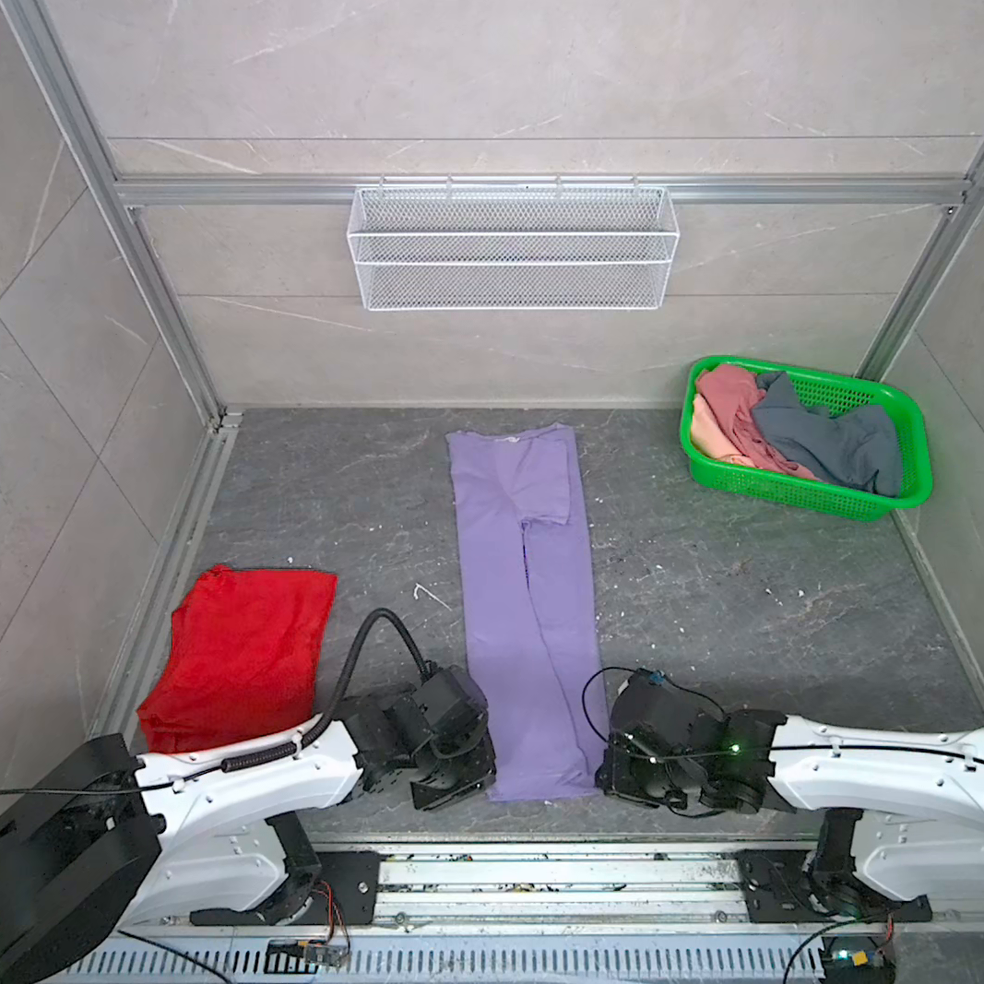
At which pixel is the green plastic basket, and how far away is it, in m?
(790, 438), 1.058 m
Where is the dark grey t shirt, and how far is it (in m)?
(859, 441), 1.090 m
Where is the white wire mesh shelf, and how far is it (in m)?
(410, 255), 0.895 m
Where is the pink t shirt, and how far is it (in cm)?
(725, 427), 105.9 cm
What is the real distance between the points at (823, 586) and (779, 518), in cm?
12.6
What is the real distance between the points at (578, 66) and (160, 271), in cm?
67.7
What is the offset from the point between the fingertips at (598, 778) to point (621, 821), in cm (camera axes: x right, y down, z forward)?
2.3, 4.0, -2.3
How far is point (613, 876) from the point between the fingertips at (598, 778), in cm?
10.3
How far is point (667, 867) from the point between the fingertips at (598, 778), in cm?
11.7
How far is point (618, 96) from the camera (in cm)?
84.9
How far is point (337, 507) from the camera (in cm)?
109.3
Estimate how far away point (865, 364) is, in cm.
118.6
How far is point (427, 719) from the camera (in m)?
0.646
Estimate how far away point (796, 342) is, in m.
1.163
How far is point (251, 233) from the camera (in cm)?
99.8
